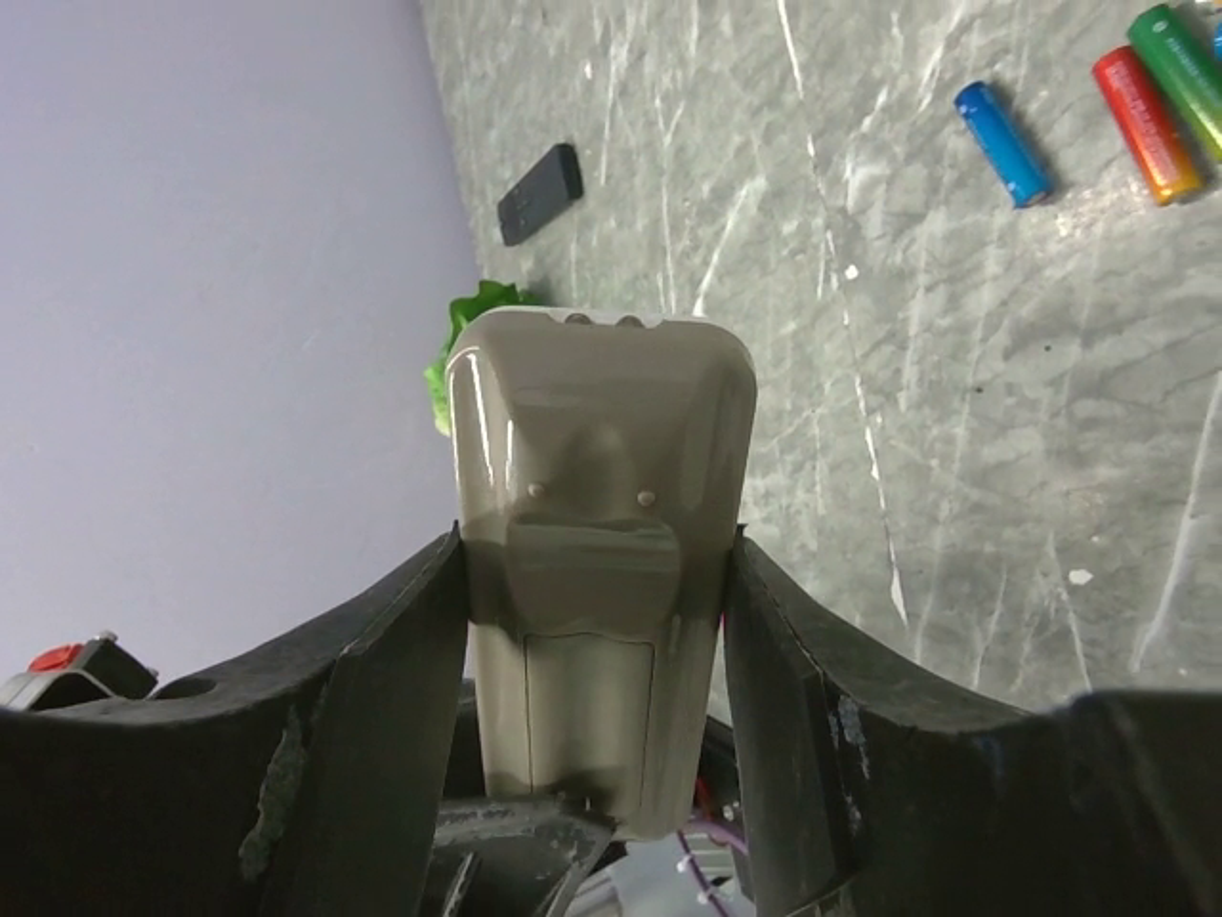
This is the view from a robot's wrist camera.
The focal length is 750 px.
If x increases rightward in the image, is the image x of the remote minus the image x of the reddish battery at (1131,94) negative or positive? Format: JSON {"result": "negative"}
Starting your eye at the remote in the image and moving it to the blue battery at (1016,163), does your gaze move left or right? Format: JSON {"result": "right"}
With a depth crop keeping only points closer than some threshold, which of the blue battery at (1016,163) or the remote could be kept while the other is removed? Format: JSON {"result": "the blue battery"}
